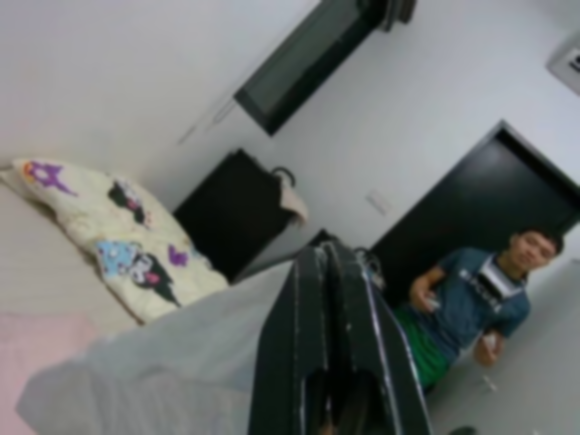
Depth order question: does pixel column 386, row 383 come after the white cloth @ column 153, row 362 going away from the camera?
No.

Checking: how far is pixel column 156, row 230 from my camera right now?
Around 131.3 cm.

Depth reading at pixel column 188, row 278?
Around 122.4 cm.

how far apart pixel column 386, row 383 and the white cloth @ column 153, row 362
Around 9.1 cm.

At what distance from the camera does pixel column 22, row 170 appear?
Around 89.2 cm.

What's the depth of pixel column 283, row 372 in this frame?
Around 6.8 cm.

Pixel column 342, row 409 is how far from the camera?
Around 6.9 cm.

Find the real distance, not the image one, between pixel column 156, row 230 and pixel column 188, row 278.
Around 22.6 cm.

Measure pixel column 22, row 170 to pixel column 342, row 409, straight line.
Around 106.8 cm.

